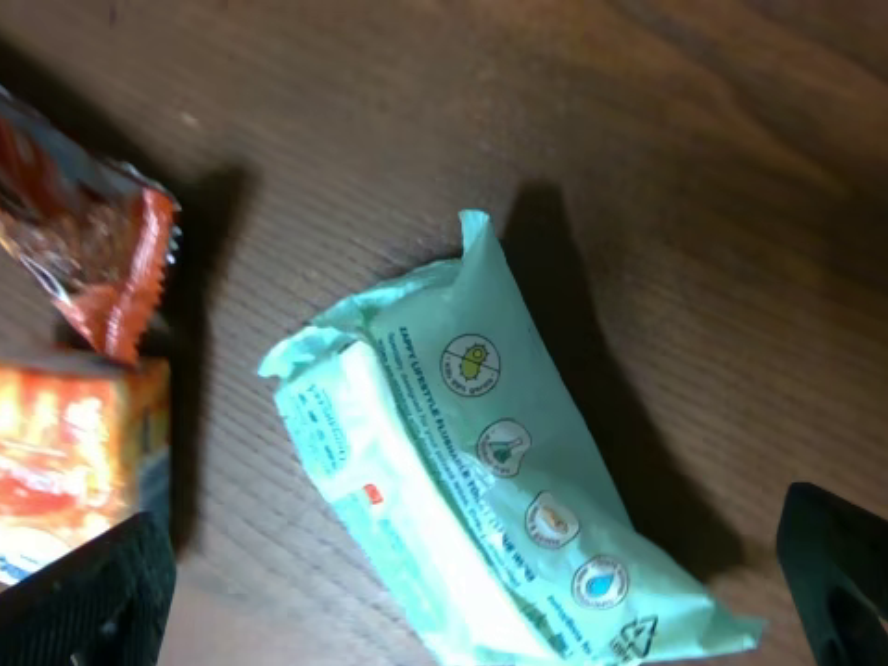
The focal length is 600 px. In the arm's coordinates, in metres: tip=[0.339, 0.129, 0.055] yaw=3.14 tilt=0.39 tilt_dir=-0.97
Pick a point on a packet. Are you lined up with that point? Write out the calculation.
Packet: at (451, 457)
Where the gripper would land: (493, 484)
Error right in the picture ≈ -0.009 m
Error up in the picture ≈ 0.005 m
Picture right, in the arm's axes = (cos(yaw), sin(yaw)) = (cos(3.14), sin(3.14)) = (-1.000, 0.002)
Picture up, in the arm's axes = (-sin(yaw), cos(yaw)) = (-0.002, -1.000)
Move = error right * picture right + error up * picture up = -0.009 * (-1.000, 0.002) + 0.005 * (-0.002, -1.000) = (0.009, -0.005) m
Target = tip + move = (0.339, 0.129) + (0.009, -0.005) = (0.348, 0.124) m
Distance to move = sqrt(0.009^2 + (-0.005)^2) = 0.010 m
Lined up (within 0.02 m)? 0.010 < 0.02, so yes
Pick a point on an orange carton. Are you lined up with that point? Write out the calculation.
Orange carton: at (63, 410)
Where the gripper would land: (493, 484)
Error right in the picture ≈ -0.119 m
Error up in the picture ≈ 0.005 m
Picture right, in the arm's axes = (cos(yaw), sin(yaw)) = (cos(3.14), sin(3.14)) = (-1.000, 0.002)
Picture up, in the arm's axes = (-sin(yaw), cos(yaw)) = (-0.002, -1.000)
Move = error right * picture right + error up * picture up = -0.119 * (-1.000, 0.002) + 0.005 * (-0.002, -1.000) = (0.119, -0.005) m
Target = tip + move = (0.339, 0.129) + (0.119, -0.005) = (0.458, 0.124) m
Distance to move = sqrt(0.119^2 + (-0.005)^2) = 0.119 m
Lined up (within 0.02 m)? 0.119 >= 0.02, so no
